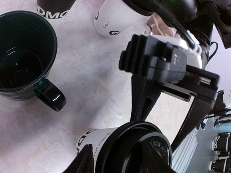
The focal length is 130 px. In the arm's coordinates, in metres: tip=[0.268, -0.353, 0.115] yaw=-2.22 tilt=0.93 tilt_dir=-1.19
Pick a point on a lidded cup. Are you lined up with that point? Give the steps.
Lidded cup: at (126, 151)
Going straight down, the gripper lands at: (117, 149)
Gap right in the picture: about 0.001 m
Gap up in the picture: about 0.000 m
Picture right, in the arm's axes = (cos(yaw), sin(yaw)) = (cos(-2.22), sin(-2.22)) = (-0.605, -0.797)
Picture up, in the arm's axes = (-sin(yaw), cos(yaw)) = (0.797, -0.605)
Move = gap right * picture right + gap up * picture up = 0.001 * (-0.605, -0.797) + 0.000 * (0.797, -0.605) = (-0.001, -0.001) m
New position = tip + move = (0.268, -0.353) + (-0.001, -0.001) = (0.267, -0.354) m
Distance to move = sqrt((-0.001)^2 + (-0.001)^2) = 0.001 m
Lined up (within 0.02 m)? 0.001 < 0.02, so yes
